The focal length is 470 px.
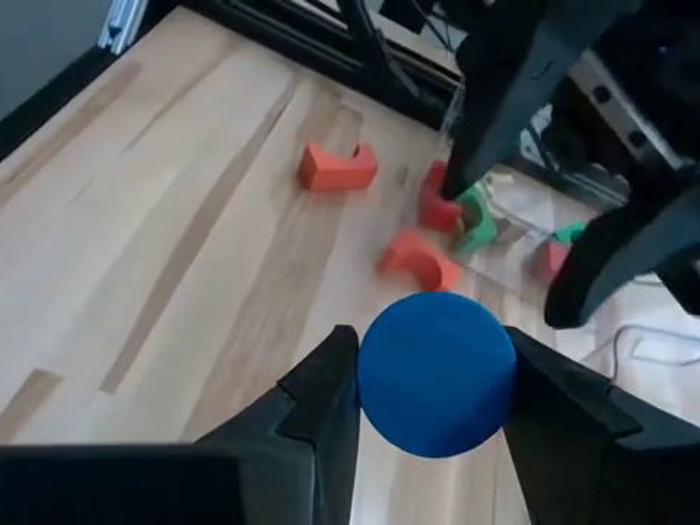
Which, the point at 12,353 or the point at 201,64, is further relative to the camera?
the point at 201,64

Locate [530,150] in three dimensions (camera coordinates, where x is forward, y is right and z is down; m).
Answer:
(0.510, 0.200, -0.123)

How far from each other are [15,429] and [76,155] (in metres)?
0.194

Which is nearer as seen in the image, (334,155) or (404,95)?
(334,155)

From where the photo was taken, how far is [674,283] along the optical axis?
182mm

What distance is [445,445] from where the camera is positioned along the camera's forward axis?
0.279ft

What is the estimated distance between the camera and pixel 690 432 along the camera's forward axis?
59mm

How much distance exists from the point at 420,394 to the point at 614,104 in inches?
5.11

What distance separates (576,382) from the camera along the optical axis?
7.3 cm

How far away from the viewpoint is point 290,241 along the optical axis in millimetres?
379

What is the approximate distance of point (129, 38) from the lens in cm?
43.0

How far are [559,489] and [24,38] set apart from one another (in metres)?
0.498

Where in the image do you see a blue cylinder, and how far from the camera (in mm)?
(436, 371), 86 mm

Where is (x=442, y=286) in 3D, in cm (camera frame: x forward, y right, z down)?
(37.0, 7.4, 1.9)

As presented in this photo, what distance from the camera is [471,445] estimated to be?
0.085m

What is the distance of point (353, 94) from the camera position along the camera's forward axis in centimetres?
51.0

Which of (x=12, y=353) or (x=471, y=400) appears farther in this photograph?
(x=12, y=353)

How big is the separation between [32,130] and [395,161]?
0.298 m
